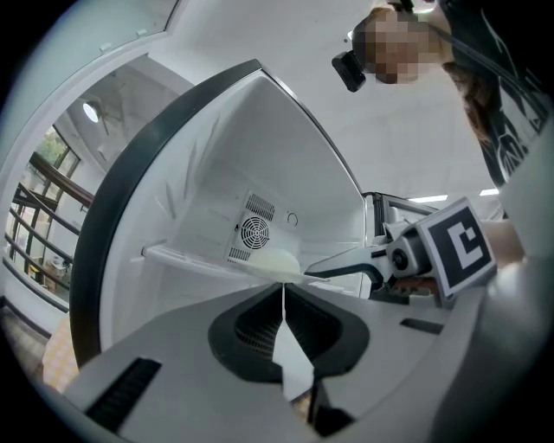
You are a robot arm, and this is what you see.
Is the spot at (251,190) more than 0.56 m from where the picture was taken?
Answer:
no
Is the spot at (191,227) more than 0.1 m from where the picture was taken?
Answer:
yes
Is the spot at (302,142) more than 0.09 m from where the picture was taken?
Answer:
yes
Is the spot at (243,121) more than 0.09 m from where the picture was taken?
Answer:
yes
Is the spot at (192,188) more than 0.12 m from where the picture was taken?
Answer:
yes
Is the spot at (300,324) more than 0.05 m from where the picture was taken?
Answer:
yes
